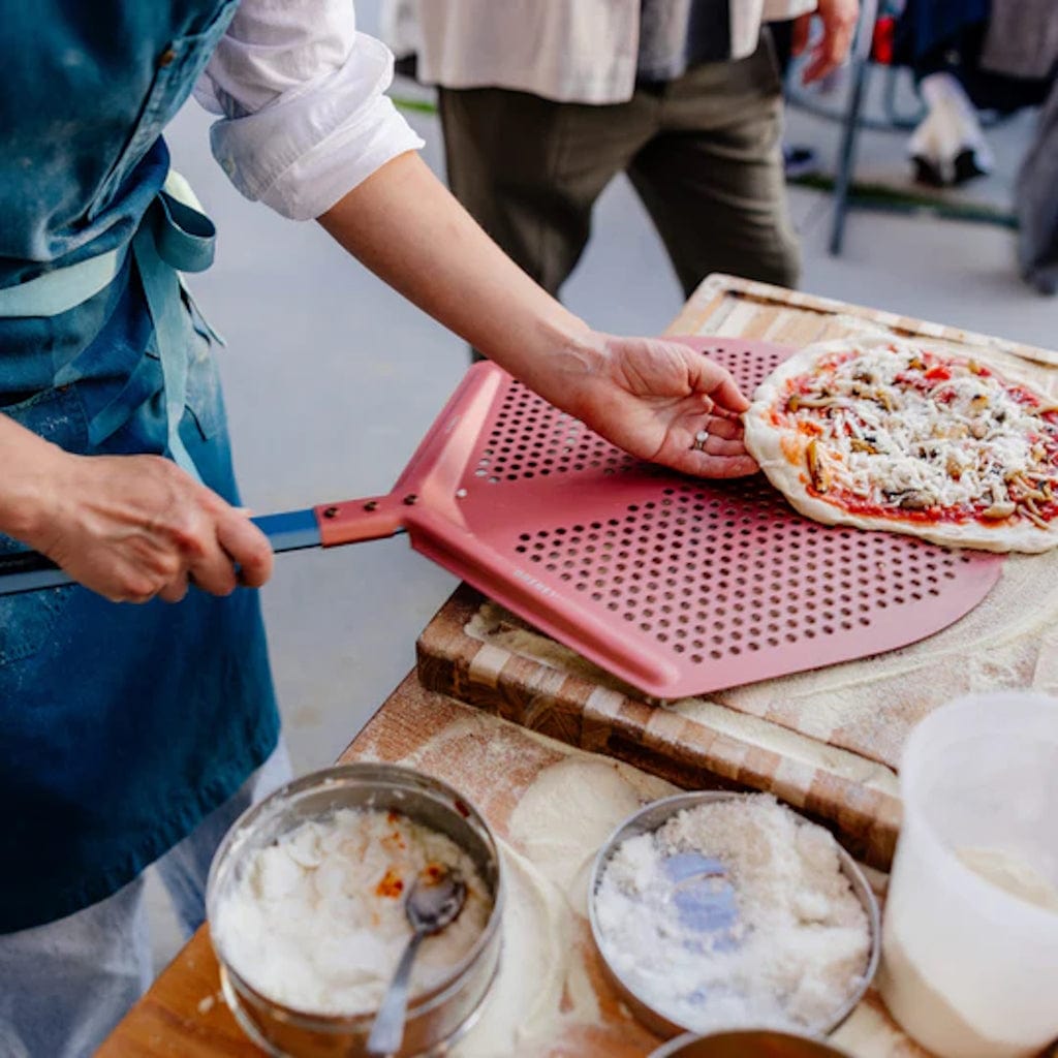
Between the olive green trousers and the round metal tin of flour at (658, 820), the lens is nearest to the round metal tin of flour.
From the camera's viewpoint, the farther of the pink perforated pizza peel at (662, 545) and the white ricotta cheese in bowl is the pink perforated pizza peel.
The spot at pixel (69, 488) sits 98 cm from the camera.
The estimated depth of the spot at pixel (619, 782) from the camera is 103 cm.
